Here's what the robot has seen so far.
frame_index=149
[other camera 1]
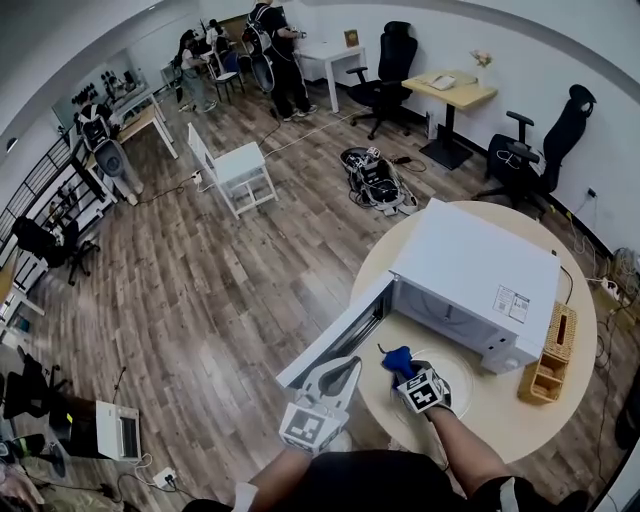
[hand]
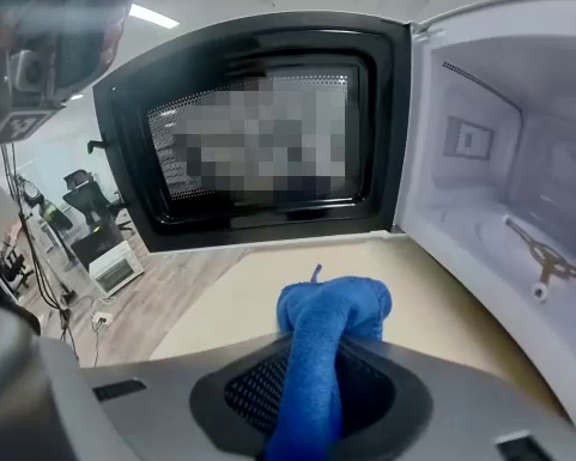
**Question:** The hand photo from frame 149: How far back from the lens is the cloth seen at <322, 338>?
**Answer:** Roughly 7.7 cm

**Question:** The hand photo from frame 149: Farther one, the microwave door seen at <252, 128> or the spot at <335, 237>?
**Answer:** The spot at <335, 237>

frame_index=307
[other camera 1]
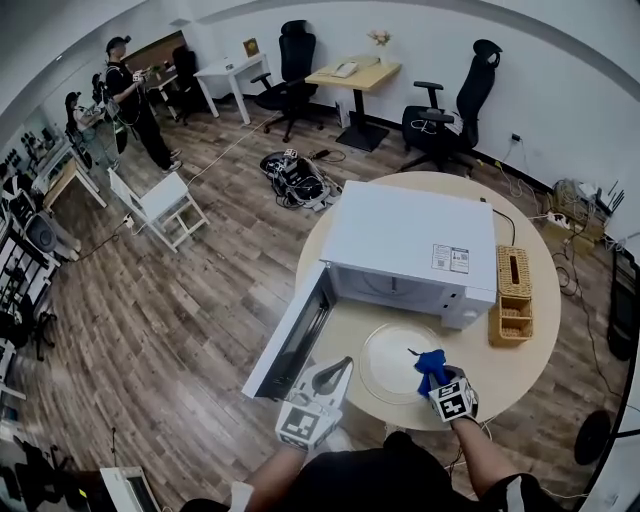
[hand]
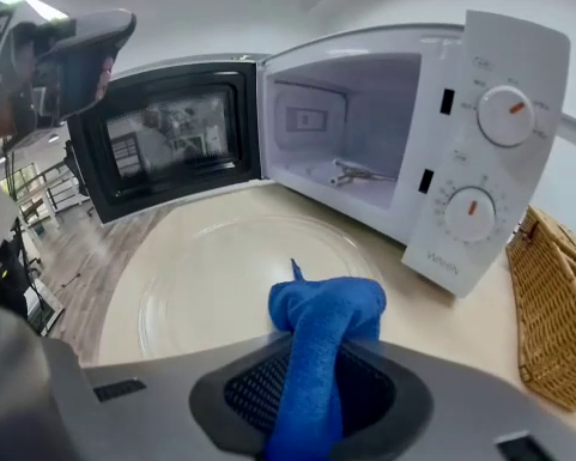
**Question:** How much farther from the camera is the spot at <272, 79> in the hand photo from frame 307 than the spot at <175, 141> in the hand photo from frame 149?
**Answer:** 12.0 cm

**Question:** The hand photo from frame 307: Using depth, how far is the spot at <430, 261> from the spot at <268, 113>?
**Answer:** Roughly 37.2 cm

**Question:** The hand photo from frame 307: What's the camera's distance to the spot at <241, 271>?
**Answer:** Roughly 20.2 cm

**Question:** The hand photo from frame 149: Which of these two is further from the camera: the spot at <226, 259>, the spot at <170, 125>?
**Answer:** The spot at <226, 259>

